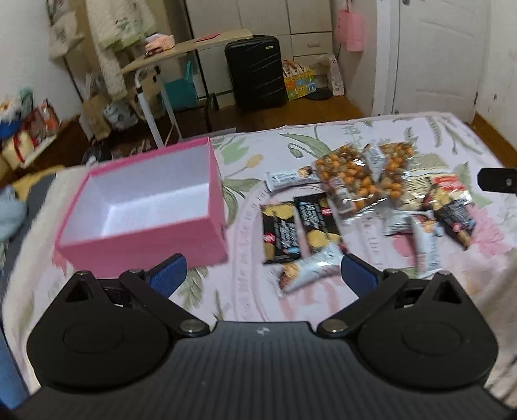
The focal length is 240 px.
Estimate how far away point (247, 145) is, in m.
0.585
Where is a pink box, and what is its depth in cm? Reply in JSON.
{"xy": [137, 210], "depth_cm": 47.2}
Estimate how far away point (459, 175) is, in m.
0.395
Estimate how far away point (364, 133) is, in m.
0.548
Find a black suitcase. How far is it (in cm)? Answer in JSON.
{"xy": [254, 60], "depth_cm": 138.7}
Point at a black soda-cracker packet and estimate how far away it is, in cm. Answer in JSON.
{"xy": [280, 236], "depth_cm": 37.0}
